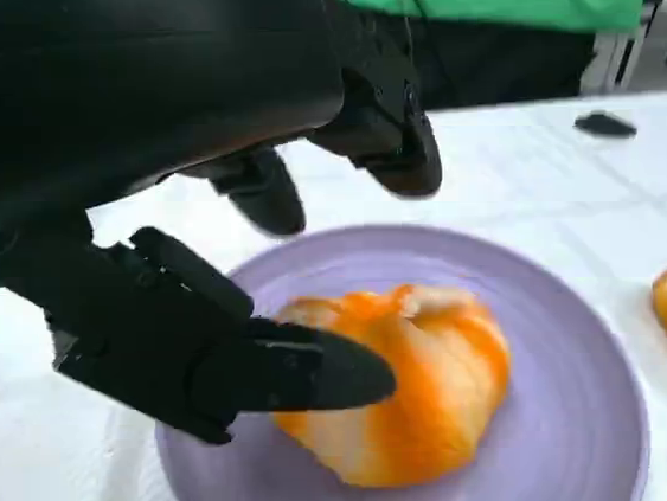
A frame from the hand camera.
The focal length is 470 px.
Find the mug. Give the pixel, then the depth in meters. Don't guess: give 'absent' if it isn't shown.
absent
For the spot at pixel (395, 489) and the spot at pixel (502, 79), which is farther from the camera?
spot at pixel (502, 79)
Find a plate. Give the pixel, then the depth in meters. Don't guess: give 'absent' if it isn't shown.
(582, 428), 0.187m
